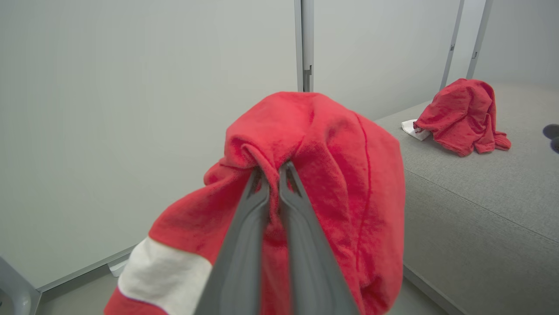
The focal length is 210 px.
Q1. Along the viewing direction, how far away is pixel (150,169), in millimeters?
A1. About 612 mm from the camera.

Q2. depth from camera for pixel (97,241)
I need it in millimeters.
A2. About 601 mm.

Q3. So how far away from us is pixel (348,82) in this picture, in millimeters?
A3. Roughly 904 mm.

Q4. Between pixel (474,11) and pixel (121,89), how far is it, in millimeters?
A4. Approximately 1600 mm.

